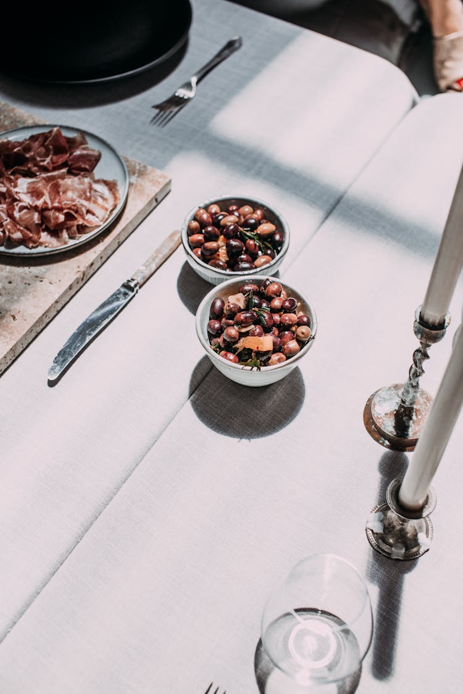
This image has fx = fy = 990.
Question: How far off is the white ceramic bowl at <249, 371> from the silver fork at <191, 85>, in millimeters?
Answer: About 492 millimeters.

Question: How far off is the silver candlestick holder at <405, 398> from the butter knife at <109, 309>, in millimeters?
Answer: About 316 millimeters.

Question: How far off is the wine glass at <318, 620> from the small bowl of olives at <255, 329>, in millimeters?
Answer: About 273 millimeters.

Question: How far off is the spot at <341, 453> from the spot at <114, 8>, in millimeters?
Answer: About 702 millimeters.

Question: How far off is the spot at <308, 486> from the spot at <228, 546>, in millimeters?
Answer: About 94 millimeters.

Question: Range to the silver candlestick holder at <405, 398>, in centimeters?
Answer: About 92.1 centimeters.

